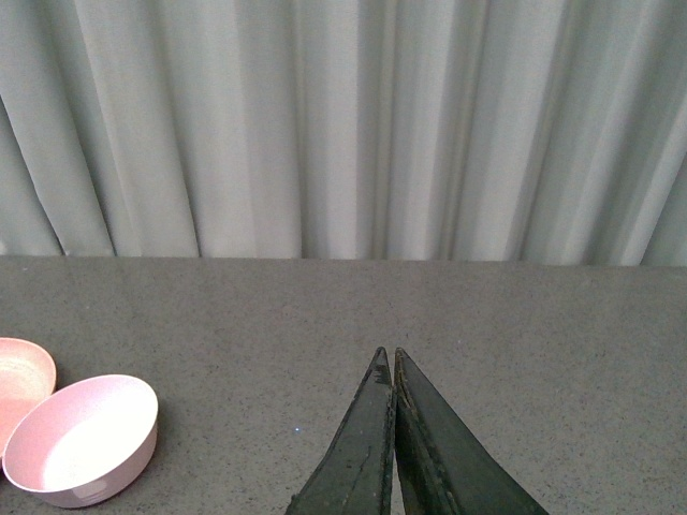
| depth reading for point (173, 216) (metres) | 0.694 |
| point (614, 58) distance to camera (metres) | 0.581 |
| point (296, 96) depth from viewpoint (metres) | 0.621 |
| sensor-to-point (14, 137) distance (metres) | 0.627 |
| distance from point (14, 137) to point (234, 126) (metres) | 0.330 |
| viewer distance to point (234, 126) (metres) | 0.616 |
| point (317, 318) depth (from camera) (metres) | 0.591 |
| point (55, 401) depth value (metres) | 0.415 |
